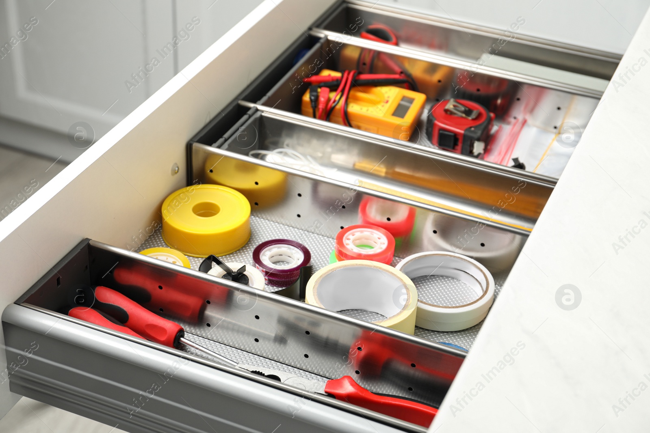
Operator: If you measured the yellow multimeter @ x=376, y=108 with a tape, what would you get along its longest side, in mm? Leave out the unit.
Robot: 120
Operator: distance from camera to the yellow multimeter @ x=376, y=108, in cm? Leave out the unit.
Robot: 95.2
